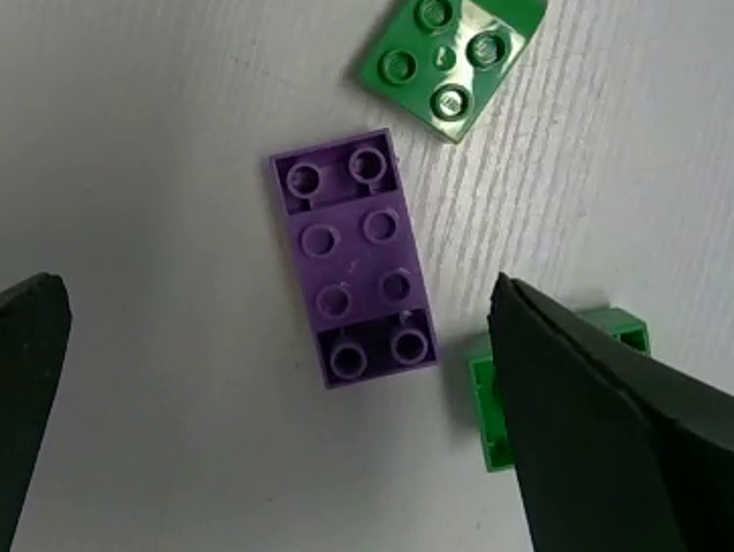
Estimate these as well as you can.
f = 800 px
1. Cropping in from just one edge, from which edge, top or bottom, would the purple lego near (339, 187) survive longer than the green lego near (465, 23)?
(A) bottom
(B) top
B
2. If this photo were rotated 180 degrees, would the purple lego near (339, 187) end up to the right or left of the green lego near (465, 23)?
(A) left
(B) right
B
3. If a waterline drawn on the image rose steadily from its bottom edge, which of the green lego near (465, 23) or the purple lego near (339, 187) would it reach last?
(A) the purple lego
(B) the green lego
B
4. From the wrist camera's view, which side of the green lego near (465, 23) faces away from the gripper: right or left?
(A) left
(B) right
B
